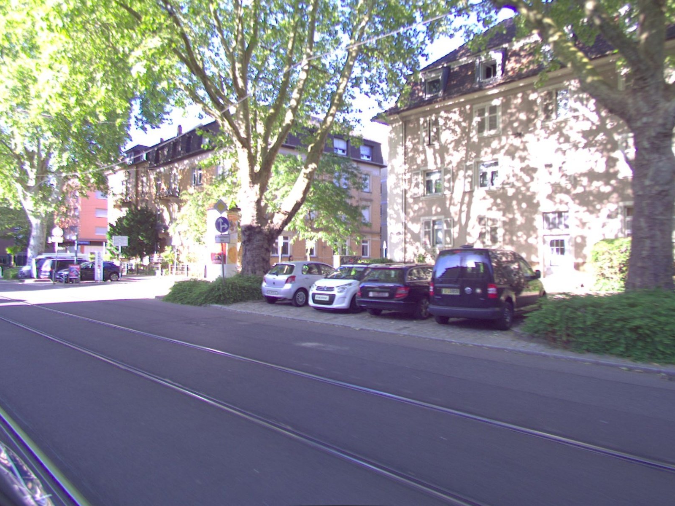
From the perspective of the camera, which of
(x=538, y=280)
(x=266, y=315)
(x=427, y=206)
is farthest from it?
(x=427, y=206)

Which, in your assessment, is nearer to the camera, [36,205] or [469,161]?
[469,161]

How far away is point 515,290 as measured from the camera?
28.1 ft

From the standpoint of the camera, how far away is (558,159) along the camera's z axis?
1990 cm

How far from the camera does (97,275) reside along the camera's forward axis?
29962 mm

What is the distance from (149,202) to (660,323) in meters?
51.1

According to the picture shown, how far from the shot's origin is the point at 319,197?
2662cm

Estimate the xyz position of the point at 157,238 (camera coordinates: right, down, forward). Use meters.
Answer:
(-19.22, -1.54, 45.33)

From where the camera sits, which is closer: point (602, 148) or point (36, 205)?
point (602, 148)

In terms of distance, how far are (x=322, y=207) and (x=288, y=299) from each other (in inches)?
585

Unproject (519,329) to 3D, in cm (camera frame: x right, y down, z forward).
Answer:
(408, 167, 935)

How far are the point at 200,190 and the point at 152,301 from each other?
2676cm

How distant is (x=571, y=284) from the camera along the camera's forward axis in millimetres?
19039

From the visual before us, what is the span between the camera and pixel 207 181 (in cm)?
4081

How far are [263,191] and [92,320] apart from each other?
7961mm

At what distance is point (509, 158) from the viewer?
21.4 metres

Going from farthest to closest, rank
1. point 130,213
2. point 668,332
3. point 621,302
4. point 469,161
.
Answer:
point 130,213 > point 469,161 > point 621,302 > point 668,332

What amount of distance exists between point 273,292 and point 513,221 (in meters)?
13.5

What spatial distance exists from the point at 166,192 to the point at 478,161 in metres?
33.8

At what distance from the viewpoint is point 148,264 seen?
49.1 metres

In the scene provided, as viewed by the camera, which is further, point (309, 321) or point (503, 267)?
point (309, 321)

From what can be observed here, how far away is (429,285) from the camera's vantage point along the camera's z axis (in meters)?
9.57

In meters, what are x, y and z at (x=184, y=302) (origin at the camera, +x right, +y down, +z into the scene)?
(-5.63, 1.76, 15.57)
